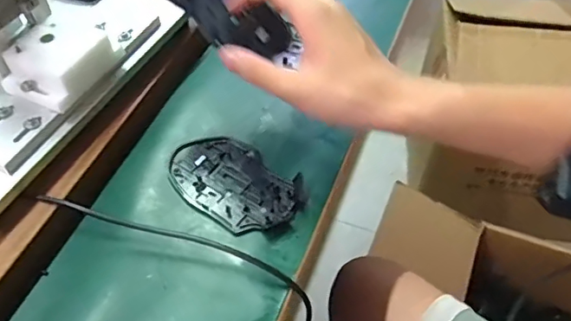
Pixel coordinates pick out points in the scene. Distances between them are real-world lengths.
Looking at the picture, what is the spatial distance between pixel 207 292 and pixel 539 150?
247 mm

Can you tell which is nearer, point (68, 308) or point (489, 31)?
point (68, 308)

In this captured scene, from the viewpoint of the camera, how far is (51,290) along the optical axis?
364 mm

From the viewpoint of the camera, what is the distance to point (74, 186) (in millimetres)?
389

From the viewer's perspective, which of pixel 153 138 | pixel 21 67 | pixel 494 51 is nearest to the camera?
pixel 21 67

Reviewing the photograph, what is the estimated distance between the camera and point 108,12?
0.484 m

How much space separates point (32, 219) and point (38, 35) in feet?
0.489

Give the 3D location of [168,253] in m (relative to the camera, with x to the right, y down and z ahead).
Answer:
(-0.088, 0.071, 0.381)

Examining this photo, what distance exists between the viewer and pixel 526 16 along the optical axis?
3.918 ft

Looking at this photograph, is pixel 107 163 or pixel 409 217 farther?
pixel 409 217

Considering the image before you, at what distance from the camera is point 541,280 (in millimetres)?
1009

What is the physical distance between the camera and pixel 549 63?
1018mm

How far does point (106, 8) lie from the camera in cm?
49.1

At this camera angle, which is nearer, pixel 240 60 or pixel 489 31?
pixel 240 60

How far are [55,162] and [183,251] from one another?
0.122 metres

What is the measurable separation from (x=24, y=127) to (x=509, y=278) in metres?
0.948

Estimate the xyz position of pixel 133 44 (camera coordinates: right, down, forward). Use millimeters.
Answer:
(-135, -103, 454)

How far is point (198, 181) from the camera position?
0.423 meters

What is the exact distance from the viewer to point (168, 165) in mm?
438

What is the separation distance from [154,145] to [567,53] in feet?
2.871

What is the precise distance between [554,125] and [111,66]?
329mm

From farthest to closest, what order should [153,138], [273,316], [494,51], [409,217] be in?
[494,51] → [409,217] → [153,138] → [273,316]

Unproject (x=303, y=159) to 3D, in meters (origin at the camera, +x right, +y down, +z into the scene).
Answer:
(0.015, -0.001, 0.443)
